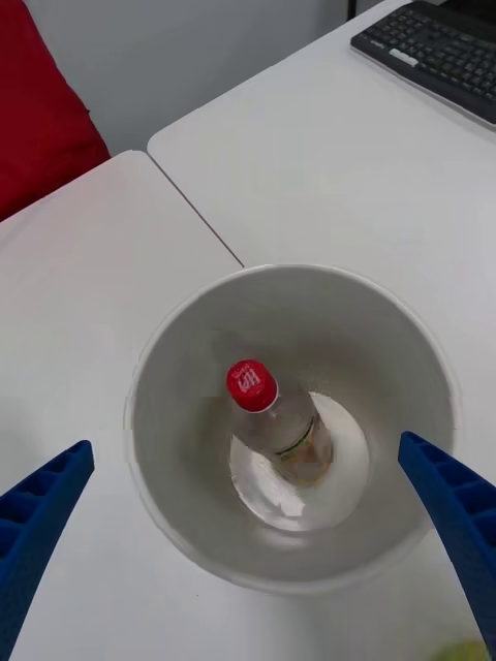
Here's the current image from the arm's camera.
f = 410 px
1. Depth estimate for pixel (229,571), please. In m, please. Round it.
That's 0.22 m.
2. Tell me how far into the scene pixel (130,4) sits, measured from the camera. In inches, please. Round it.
About 41 in from the camera.
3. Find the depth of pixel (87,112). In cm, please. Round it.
The depth is 79 cm.
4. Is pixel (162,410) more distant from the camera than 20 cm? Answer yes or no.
Yes
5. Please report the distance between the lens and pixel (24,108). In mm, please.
The camera is 662 mm from pixel (24,108).
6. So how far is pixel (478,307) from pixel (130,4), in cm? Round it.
Around 114 cm.
